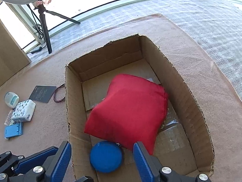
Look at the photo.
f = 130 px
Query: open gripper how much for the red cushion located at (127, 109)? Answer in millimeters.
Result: From the image, the width of the red cushion located at (127, 109) is estimated at 92 millimeters.
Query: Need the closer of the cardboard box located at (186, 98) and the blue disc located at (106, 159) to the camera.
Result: Weighing the cardboard box located at (186, 98) against the blue disc located at (106, 159) for camera distance, the nearer is the cardboard box.
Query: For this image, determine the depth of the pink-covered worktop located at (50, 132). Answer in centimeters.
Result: Looking through the camera, the pink-covered worktop located at (50, 132) is about 27 centimeters away.
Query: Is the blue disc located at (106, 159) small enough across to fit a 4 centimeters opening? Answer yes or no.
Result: no
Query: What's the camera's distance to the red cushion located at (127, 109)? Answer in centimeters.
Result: From the viewpoint of this photo, the red cushion located at (127, 109) is 18 centimeters away.
